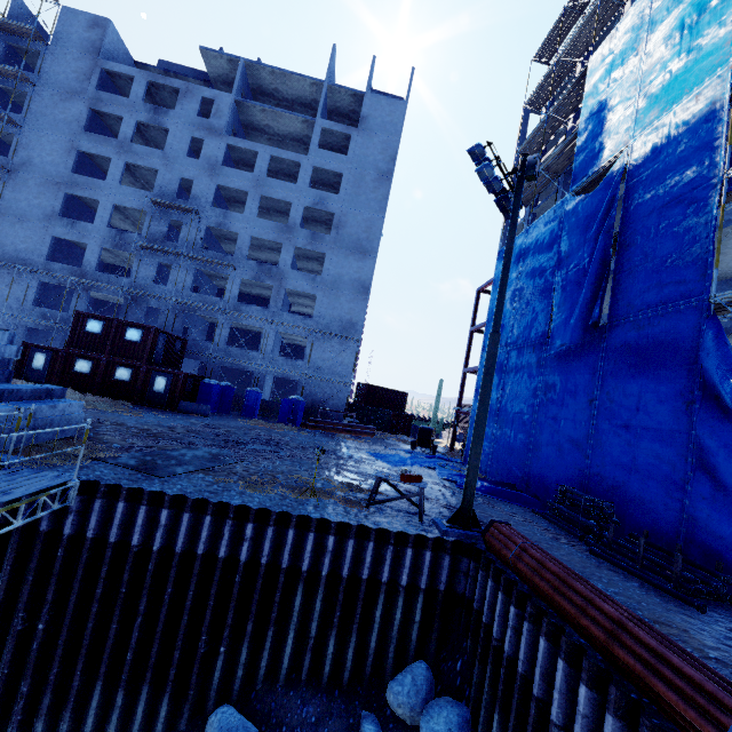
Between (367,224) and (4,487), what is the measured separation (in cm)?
3237

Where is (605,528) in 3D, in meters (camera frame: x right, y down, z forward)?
(7.67, 5.22, 11.72)

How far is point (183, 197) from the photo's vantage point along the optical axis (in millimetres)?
36781

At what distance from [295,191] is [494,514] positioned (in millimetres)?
31939

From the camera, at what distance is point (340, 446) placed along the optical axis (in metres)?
22.9

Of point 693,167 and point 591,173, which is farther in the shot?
point 591,173

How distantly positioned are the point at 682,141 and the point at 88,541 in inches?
859

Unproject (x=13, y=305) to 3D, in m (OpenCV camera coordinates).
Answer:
(-29.40, -5.00, 30.50)

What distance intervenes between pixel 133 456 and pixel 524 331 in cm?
1973

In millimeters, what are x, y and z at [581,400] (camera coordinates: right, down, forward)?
(9043, 1463, 15352)

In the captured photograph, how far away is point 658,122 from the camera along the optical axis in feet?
46.9

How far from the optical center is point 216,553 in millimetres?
8773

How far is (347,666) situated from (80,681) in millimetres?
5983

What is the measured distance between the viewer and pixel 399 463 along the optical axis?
20.2 meters

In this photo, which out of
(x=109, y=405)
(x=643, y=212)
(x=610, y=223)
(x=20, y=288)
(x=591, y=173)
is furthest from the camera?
(x=20, y=288)

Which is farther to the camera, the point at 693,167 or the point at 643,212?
the point at 643,212

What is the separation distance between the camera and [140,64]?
37.4 metres

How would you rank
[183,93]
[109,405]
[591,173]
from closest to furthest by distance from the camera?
[591,173] → [109,405] → [183,93]

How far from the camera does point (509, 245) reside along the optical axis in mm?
10992

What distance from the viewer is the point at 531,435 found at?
18438mm

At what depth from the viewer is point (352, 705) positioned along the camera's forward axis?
28.1 feet

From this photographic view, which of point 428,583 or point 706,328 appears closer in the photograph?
point 428,583

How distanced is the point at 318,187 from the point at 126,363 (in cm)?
2614
